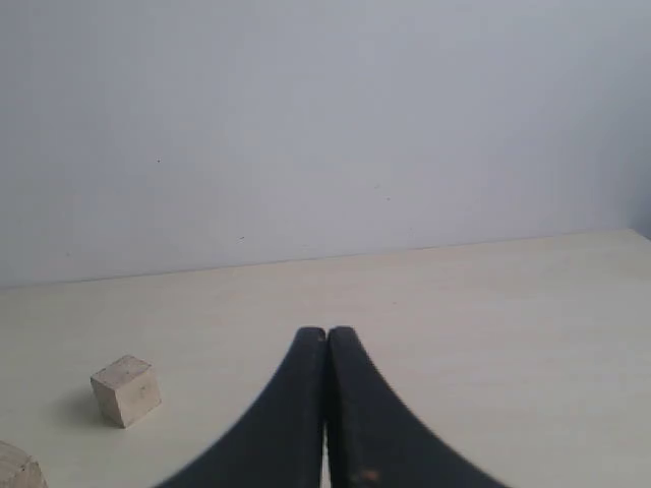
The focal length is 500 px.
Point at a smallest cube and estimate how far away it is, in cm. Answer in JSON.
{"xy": [125, 386], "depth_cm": 42.1}
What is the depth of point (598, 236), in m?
0.715
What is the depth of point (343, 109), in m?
0.624
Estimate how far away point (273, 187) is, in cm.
67.1
